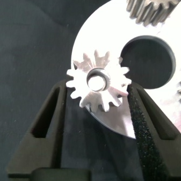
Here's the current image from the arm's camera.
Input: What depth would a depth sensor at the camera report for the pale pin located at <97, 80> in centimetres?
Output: 12.1 cm.
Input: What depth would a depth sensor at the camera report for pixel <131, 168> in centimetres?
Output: 15.3 cm.
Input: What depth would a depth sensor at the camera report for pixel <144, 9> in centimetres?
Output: 14.2 cm.
